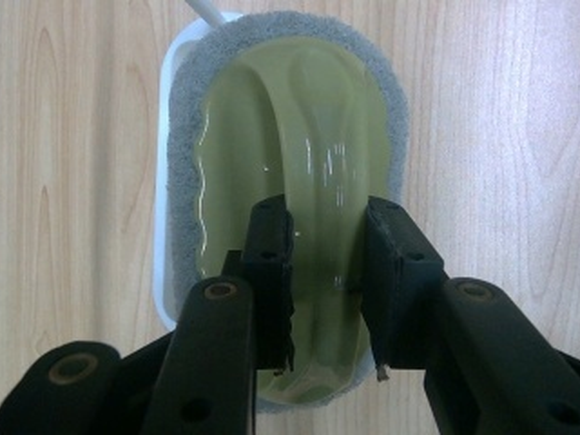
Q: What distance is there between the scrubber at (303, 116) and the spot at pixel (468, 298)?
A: Just about 5.6 centimetres.
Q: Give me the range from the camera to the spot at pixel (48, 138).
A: Its depth is about 24.4 centimetres.
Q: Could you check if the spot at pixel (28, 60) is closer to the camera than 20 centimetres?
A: Nope
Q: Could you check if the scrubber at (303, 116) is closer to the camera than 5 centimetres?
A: Nope
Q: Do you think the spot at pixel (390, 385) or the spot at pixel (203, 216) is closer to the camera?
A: The nearer one is the spot at pixel (203, 216).
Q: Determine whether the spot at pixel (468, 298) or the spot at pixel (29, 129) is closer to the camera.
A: The spot at pixel (468, 298) is the nearer one.
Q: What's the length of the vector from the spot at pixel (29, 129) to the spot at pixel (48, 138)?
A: 1.5 centimetres
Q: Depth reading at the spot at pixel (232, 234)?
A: That's 12.1 centimetres.
